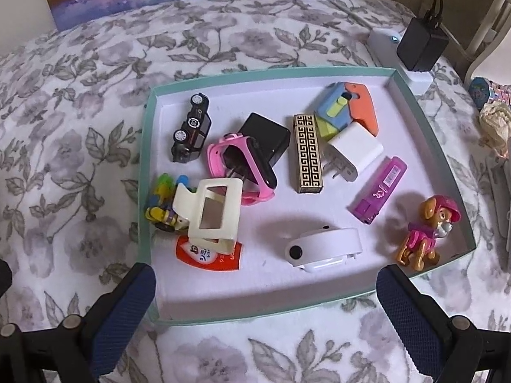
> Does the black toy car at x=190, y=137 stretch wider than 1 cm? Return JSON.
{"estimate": true}
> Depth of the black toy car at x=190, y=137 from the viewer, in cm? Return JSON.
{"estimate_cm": 23}
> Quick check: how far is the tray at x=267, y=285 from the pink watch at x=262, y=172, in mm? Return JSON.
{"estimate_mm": 92}
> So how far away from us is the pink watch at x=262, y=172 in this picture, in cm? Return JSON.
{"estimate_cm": 20}
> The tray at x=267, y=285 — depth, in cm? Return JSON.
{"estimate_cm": 21}
